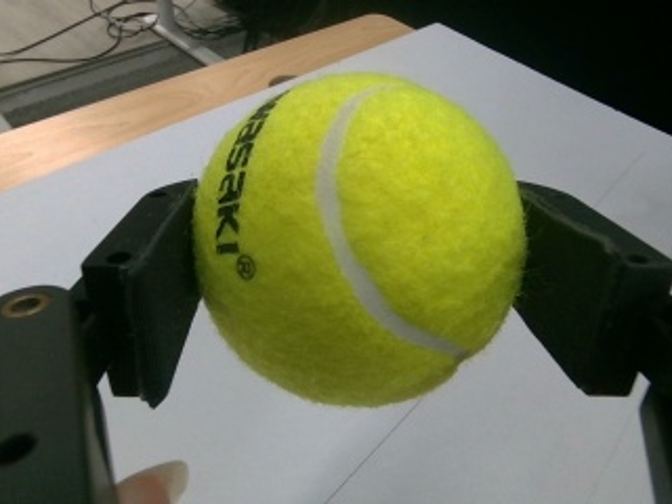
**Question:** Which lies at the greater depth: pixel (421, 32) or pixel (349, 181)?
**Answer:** pixel (421, 32)

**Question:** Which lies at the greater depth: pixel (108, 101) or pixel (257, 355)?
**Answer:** pixel (108, 101)

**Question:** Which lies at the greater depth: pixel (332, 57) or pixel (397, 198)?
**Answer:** pixel (332, 57)

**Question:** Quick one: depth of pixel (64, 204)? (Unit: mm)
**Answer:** 316

